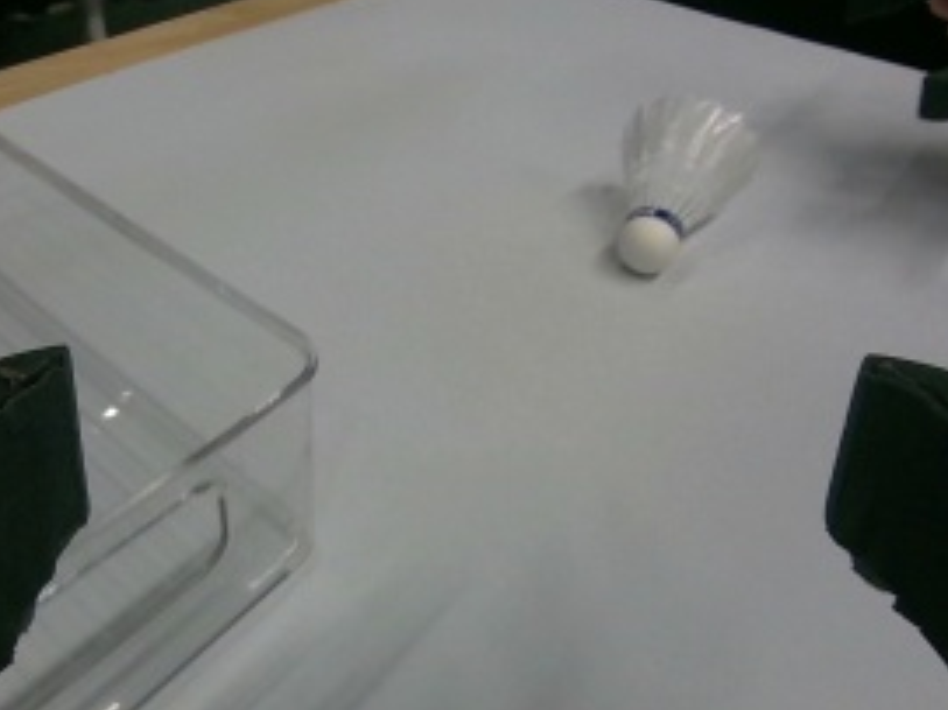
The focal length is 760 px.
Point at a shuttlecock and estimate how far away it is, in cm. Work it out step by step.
Pixel: (680, 176)
Opposite edges: (619, 183), (731, 193)
Size in the image = sqrt((731 - 619)^2 + (193 - 183)^2) = 112 px
Actual size: about 5.1 cm
Depth = focal length * actual size / size in the image = 760 * 5.1 / 112 = 34.6 cm
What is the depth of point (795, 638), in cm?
21.6
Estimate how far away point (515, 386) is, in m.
0.284
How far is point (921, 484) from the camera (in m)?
0.075
